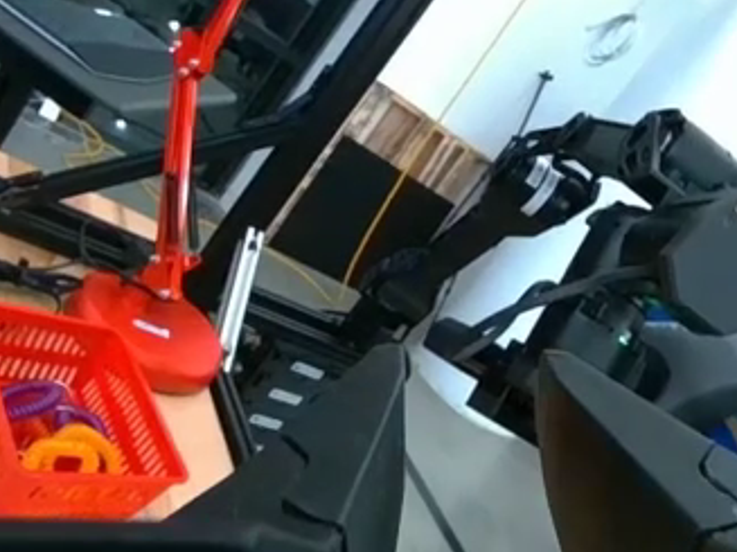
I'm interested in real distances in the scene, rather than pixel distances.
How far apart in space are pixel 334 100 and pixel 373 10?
0.350 feet

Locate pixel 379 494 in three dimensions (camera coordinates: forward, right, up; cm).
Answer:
(7.7, 0.1, -2.3)

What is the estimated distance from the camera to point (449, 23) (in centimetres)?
319.3

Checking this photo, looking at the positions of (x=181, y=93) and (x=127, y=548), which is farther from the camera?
(x=181, y=93)

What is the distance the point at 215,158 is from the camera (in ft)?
2.77

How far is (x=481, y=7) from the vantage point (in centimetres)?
317.6

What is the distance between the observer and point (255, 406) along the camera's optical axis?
106.3 centimetres

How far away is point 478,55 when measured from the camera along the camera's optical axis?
3.25 meters

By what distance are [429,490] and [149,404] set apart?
2594 mm

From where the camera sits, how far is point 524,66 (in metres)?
3.31

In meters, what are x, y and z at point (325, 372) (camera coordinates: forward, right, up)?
(1.082, -0.061, -0.142)

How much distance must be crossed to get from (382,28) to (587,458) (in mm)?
738

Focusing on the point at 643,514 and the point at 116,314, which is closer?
the point at 643,514

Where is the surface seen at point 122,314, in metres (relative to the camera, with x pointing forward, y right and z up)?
(0.743, -0.246, -0.038)

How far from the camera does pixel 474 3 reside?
124.55 inches

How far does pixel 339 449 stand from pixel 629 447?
29 millimetres

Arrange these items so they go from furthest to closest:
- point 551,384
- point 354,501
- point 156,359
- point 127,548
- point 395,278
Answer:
point 395,278
point 156,359
point 551,384
point 354,501
point 127,548

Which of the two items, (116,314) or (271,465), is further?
(116,314)

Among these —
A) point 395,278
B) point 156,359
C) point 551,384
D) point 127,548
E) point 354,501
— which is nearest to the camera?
point 127,548

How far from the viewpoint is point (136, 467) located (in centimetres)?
54.9

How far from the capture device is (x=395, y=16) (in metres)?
0.76

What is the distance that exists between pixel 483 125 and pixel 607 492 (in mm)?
3467

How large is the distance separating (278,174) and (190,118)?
0.424 feet
